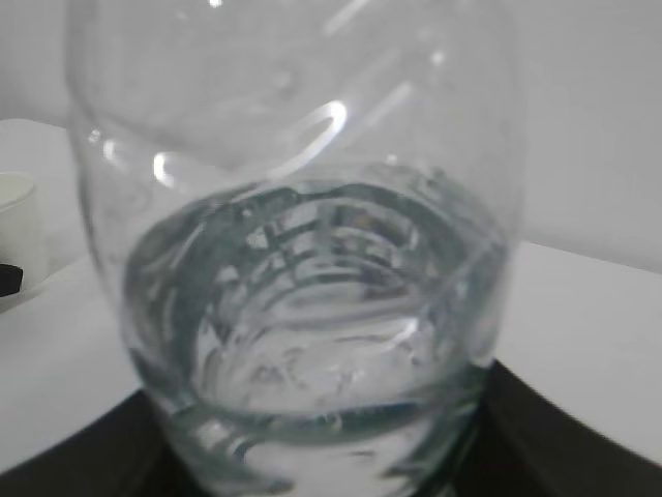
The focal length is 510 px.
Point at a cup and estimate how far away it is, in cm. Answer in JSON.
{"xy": [22, 230], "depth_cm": 42.2}
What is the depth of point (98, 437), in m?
0.073
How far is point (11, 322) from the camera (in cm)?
41.4
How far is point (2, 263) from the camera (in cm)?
42.5
